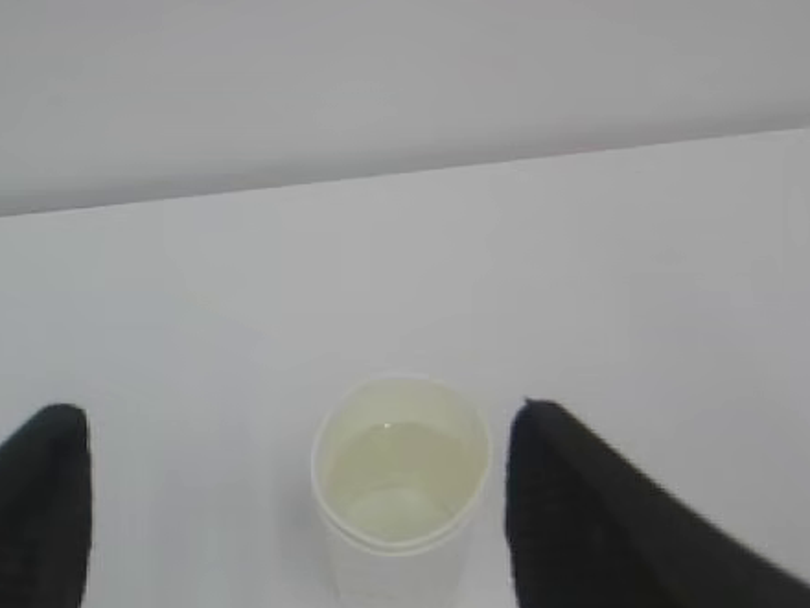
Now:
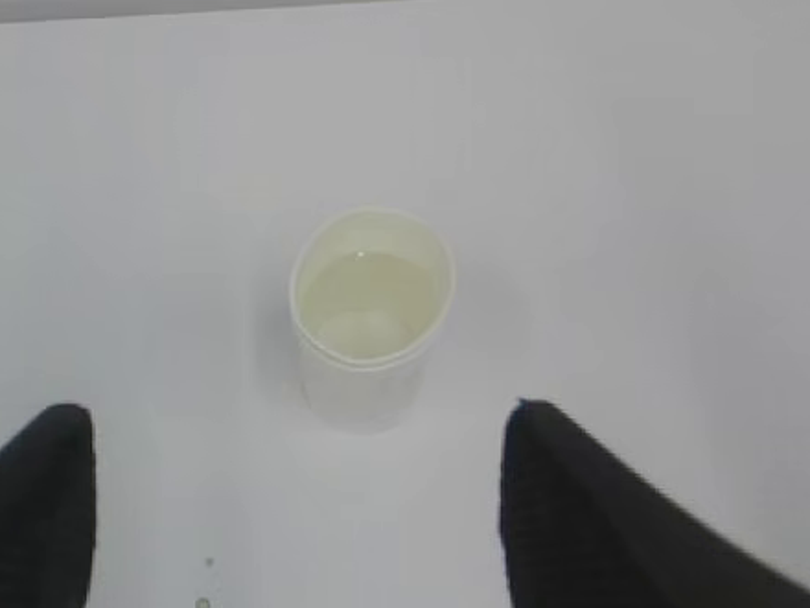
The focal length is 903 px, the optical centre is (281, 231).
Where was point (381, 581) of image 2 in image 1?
out of view
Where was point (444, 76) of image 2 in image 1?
[459, 241]
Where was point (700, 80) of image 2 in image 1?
[723, 232]
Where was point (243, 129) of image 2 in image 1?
[257, 304]
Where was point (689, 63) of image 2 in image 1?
[709, 217]
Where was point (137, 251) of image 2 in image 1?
[147, 436]
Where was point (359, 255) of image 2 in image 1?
[384, 425]
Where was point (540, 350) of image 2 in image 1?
hidden
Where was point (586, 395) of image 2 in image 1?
hidden
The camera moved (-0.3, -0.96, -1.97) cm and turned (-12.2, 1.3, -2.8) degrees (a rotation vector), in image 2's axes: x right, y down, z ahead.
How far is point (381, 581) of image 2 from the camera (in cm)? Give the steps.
In image 1: out of view, so can't triangulate
Estimated depth: about 38.1 cm
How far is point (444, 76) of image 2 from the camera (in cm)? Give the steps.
In image 1: (459, 241)
Lens distortion: small
Corrected for the turn = (459, 241) rotated by (12.2, -1.3, 2.8) degrees = (445, 55)
Shift in y = 55 - 76 = -21 px
Pixels from centre = 55 - 231 = -176 px
Depth = (focal length * move down - pixels from centre * move ahead) / shift = (903 * (-0.96) - (-176) * (-1.97)) / (-21) = (-866.88 - 346.72) / (-21) = -1213.6 / (-21) = 57.8 cm
